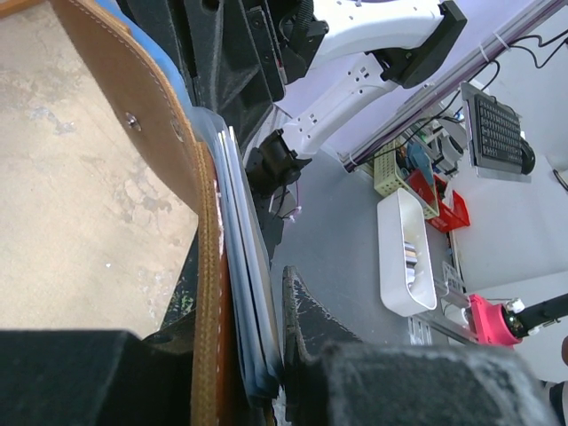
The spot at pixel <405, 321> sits 80.6 cm from the camera.
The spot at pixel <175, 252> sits 53.8 cm from the camera.
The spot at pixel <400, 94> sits 82.9 cm from the camera.
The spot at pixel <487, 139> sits 70.6 cm from the camera.
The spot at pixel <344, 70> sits 79.8 cm from the camera.
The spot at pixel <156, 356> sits 4.1 cm from the camera.
